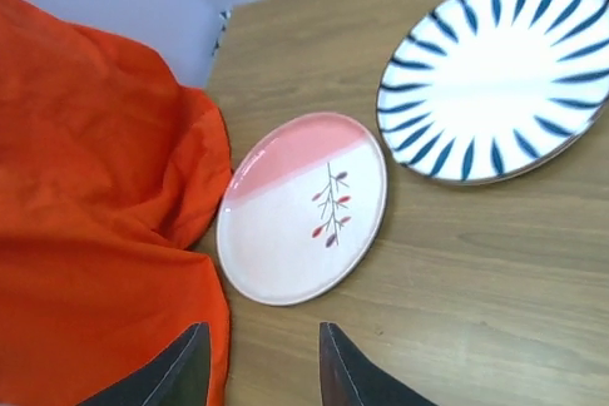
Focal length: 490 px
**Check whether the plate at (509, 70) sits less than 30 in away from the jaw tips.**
yes

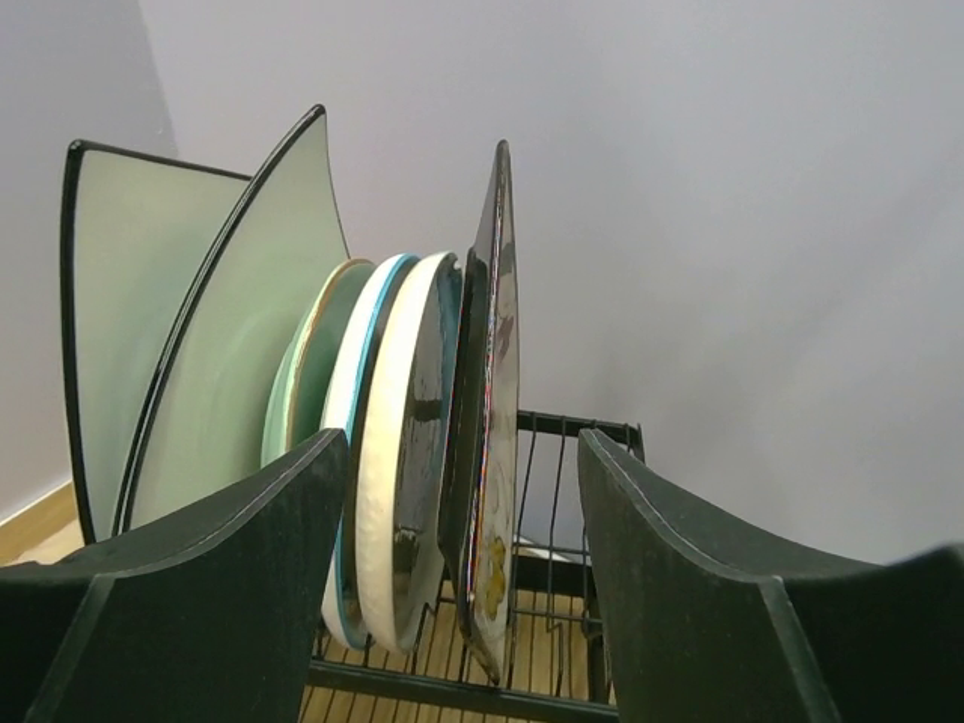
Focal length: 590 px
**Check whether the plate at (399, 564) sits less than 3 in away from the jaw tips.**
no

